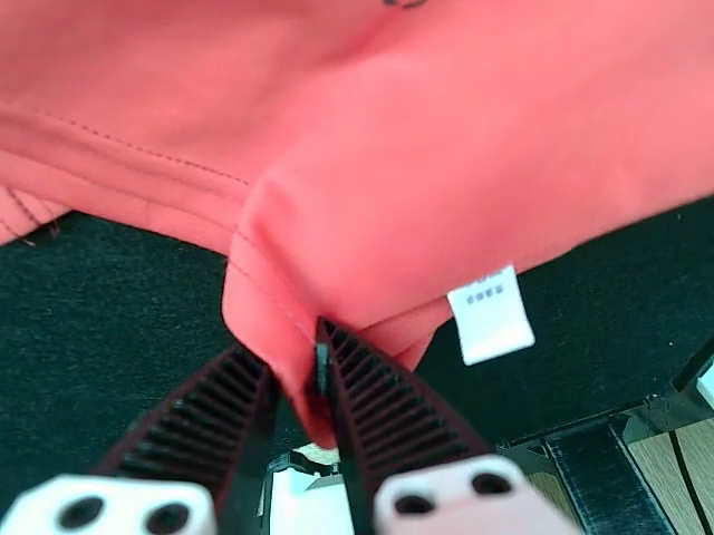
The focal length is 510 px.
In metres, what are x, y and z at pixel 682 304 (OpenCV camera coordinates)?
(0.118, 0.016, 0.179)

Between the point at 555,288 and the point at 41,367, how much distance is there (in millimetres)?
185

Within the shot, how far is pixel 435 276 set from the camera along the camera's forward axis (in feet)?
0.459

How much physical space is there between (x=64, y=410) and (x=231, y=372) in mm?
132

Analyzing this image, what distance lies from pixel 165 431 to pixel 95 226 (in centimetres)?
8.3

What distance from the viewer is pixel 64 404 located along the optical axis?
7.88 inches

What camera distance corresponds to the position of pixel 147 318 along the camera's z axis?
174mm

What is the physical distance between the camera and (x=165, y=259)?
0.158 meters

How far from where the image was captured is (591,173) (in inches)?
5.40

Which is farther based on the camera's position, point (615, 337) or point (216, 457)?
point (615, 337)

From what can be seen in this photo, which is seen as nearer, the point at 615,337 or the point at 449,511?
the point at 449,511

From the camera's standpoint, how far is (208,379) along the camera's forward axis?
0.338ft

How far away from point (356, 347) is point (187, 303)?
76 mm

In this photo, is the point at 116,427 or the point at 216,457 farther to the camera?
the point at 116,427

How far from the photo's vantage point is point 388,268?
0.136 m

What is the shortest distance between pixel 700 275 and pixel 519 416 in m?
0.086

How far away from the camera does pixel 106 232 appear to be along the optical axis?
15.0cm

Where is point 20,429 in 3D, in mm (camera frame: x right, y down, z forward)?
(-133, 70, 209)

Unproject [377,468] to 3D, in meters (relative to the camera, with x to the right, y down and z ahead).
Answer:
(0.005, 0.035, 0.085)

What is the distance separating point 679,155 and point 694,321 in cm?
7.9

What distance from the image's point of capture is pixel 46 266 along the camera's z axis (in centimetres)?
15.8
